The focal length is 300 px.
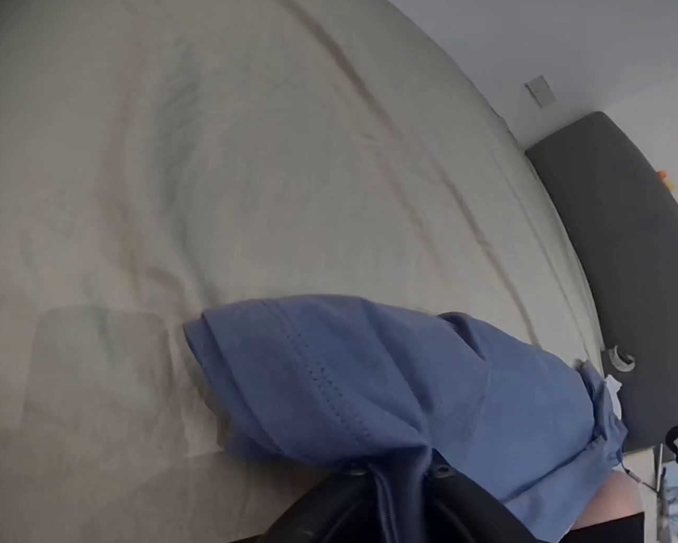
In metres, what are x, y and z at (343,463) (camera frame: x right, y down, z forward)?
(-0.001, 0.060, 0.081)

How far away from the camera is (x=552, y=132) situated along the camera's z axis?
119.5cm

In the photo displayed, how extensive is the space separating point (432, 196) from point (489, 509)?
221 millimetres

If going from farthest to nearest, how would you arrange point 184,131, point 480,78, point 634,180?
1. point 480,78
2. point 634,180
3. point 184,131

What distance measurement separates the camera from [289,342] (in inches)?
3.54

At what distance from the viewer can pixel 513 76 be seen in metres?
1.03

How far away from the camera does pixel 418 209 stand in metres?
0.20

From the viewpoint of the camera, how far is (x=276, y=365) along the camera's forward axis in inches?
3.40

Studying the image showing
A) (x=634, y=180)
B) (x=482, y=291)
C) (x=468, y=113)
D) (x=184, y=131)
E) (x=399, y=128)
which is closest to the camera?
(x=184, y=131)

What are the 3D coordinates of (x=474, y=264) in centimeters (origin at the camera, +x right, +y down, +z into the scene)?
(10.9, -0.8, 22.7)

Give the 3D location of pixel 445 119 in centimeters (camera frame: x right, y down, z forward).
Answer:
(14.4, -23.0, 39.1)

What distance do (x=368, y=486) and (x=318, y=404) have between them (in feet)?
0.09

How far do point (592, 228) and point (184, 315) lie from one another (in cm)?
129.4

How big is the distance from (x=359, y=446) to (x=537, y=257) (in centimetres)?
45.5

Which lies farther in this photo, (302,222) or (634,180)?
(634,180)

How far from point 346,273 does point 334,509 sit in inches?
3.87

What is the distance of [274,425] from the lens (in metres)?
0.08

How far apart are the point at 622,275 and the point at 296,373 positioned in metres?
1.16

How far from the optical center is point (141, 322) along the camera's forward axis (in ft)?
0.26

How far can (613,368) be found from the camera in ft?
1.77

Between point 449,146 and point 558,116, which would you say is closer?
point 449,146

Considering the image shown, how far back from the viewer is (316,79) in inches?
7.97

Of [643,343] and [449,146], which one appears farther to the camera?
[643,343]
